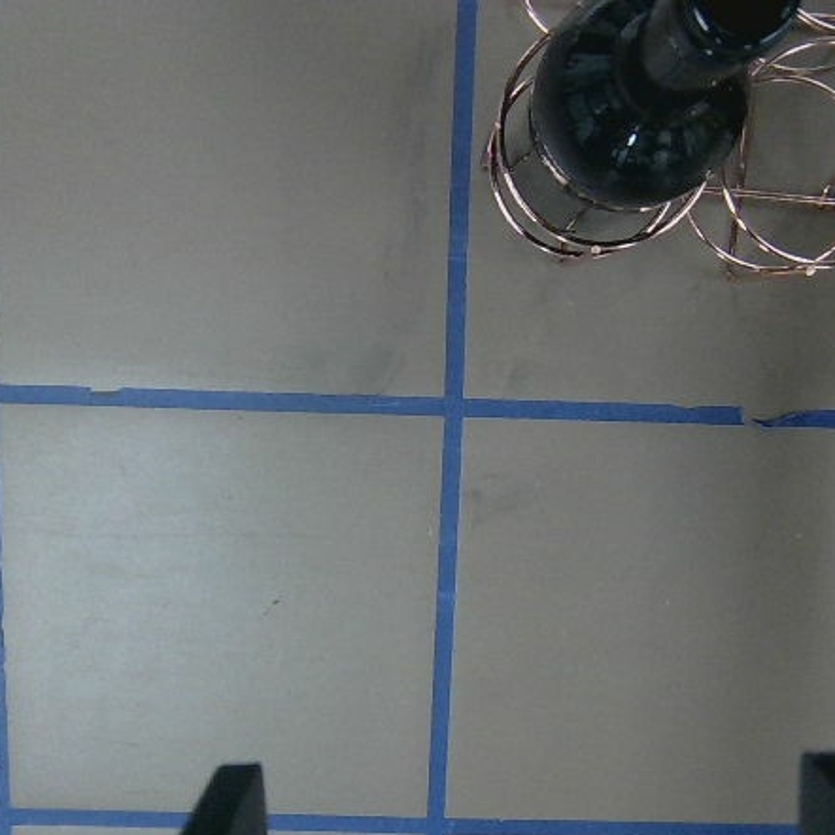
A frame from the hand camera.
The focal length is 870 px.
Input: Left or right: which way must the jaws travel to line up with the basket seen at (x=796, y=208)?
Output: right
Input: What forward distance along the gripper's pointing direction separates the fingertips from the basket seen at (x=796, y=208) in cm?
Output: approximately 30.4 cm
